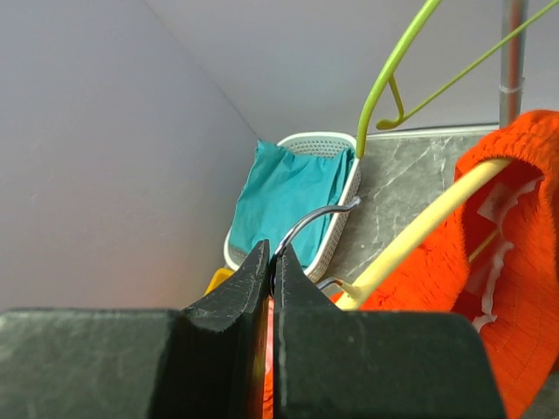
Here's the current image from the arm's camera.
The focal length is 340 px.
- Is it the case that the surface at x=252, y=32 lies farther from the camera than the surface at x=323, y=300?
[A] No
[B] Yes
- B
- Which is nearer to us in this shot, the surface at x=222, y=44 or the surface at x=35, y=75?
[A] the surface at x=35, y=75
[B] the surface at x=222, y=44
- A
- dist the surface at x=35, y=75 to the surface at x=222, y=44?
[A] 3 inches
[B] 7 inches
[C] 14 inches
- C
- Depth order question: does the surface at x=162, y=214 come after the surface at x=33, y=300 going away from the camera?
[A] No
[B] Yes
- B
- The surface at x=290, y=81 — depth?
[A] 30 inches
[B] 63 inches
[C] 7 inches
[D] 14 inches
- A
- how far is it the surface at x=252, y=32 to the surface at x=323, y=300
[A] 13 inches
[B] 55 inches
[C] 110 inches
[D] 27 inches
- D
